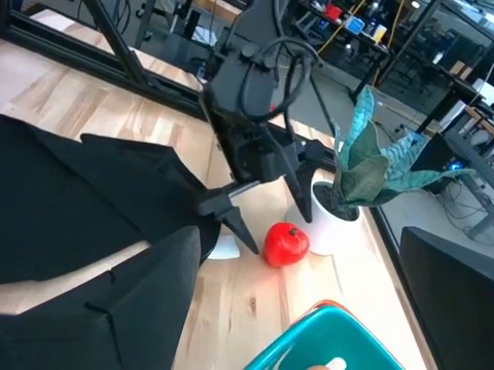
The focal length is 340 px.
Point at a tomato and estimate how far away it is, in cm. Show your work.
Position in the image: (287, 241)
Endpoints: (263, 244), (308, 244)
Size in pixels = 308 - 263 = 45 px
True size ≈ 5.7 cm
Distance from the camera = focal length * true size / size in pixels = 340 * 5.7 / 45 = 43.1 cm
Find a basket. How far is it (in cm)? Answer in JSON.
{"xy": [326, 335], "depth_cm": 31.8}
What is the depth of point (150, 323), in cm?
7.1
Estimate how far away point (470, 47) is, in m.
4.27
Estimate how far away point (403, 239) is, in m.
0.11
